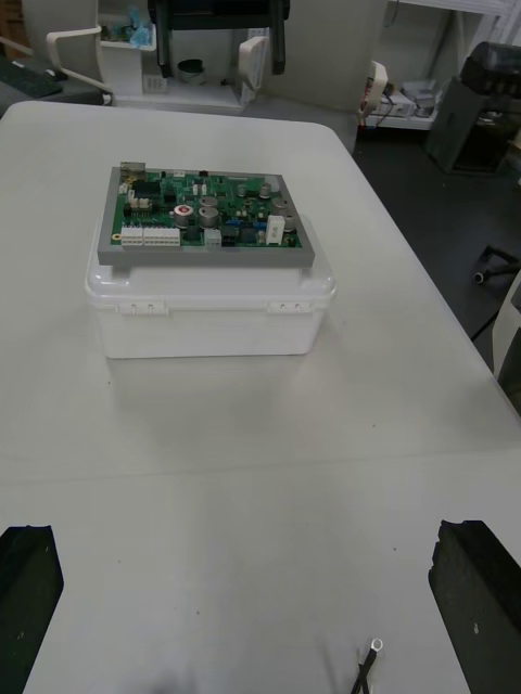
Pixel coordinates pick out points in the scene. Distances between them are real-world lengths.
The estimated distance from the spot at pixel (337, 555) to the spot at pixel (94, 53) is 188.9 cm.
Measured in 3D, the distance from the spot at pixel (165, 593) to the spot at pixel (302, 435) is 19.1 cm.
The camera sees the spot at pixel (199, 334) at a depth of 45.2 cm.
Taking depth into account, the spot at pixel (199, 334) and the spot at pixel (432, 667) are 34.6 cm apart.
